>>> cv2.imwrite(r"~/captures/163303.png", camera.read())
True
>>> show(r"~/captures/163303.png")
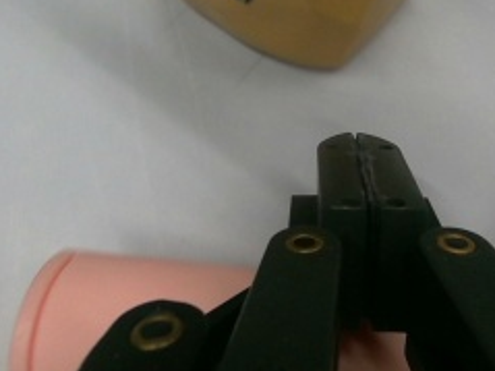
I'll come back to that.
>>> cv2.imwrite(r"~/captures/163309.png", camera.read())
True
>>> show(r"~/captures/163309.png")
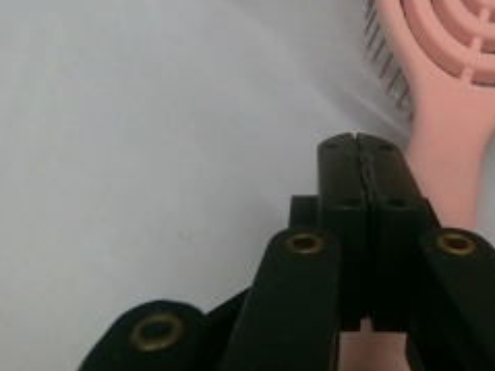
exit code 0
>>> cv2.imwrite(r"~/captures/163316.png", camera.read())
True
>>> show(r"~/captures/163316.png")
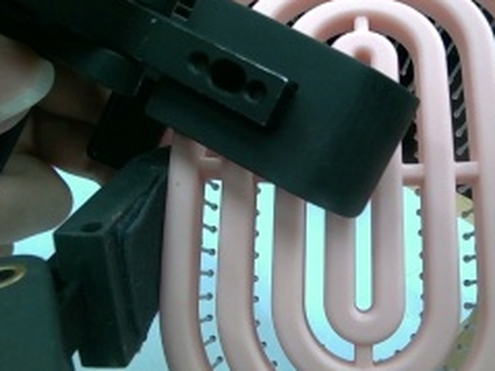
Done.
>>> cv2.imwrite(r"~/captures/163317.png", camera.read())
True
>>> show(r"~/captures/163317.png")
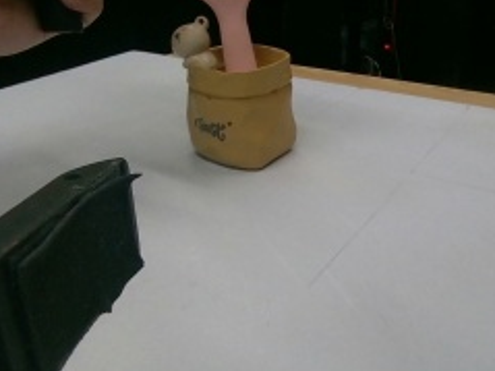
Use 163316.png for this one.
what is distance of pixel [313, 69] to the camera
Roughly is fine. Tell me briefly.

Close to 7 centimeters.

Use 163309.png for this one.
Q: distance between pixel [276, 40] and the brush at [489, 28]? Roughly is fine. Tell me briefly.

About 7 centimeters apart.

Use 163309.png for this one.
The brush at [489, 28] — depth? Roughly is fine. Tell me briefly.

11 centimeters, roughly.

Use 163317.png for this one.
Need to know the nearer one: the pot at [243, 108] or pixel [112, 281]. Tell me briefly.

Pixel [112, 281], I think.

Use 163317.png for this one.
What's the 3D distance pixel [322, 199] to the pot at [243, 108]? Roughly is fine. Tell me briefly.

Around 8 centimeters.

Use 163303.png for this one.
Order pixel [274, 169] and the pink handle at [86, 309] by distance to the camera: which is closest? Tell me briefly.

The pink handle at [86, 309], by the look of it.

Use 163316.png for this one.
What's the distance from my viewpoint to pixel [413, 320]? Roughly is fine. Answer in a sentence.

I'd estimate 32 centimeters.

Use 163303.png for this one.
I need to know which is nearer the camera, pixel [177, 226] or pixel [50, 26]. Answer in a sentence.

It's pixel [177, 226].

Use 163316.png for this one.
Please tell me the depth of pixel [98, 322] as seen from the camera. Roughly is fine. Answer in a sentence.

I'd estimate 7 centimeters.

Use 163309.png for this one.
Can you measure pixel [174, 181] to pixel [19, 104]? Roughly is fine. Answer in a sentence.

That's roughly 6 centimeters.

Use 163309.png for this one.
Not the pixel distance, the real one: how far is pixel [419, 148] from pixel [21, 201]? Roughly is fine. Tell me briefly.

About 11 centimeters.

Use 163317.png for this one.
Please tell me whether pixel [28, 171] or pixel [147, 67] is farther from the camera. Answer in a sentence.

Pixel [147, 67] is more distant.

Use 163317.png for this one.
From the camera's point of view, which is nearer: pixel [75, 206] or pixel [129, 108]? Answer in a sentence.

I'd say pixel [75, 206].

